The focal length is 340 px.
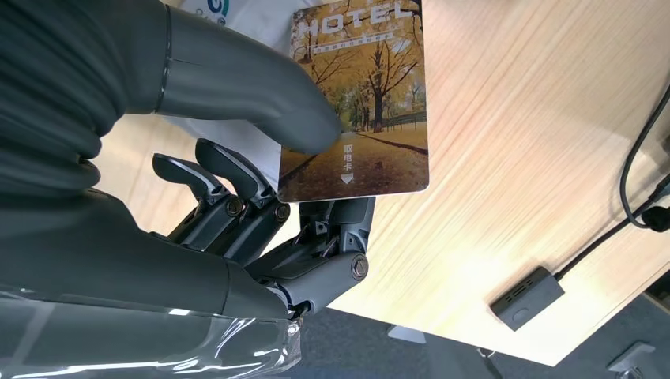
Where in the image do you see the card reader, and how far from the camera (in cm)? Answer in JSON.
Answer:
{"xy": [528, 297], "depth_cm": 38.8}

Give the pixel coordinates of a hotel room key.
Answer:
(368,103)

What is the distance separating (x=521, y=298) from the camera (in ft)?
1.268
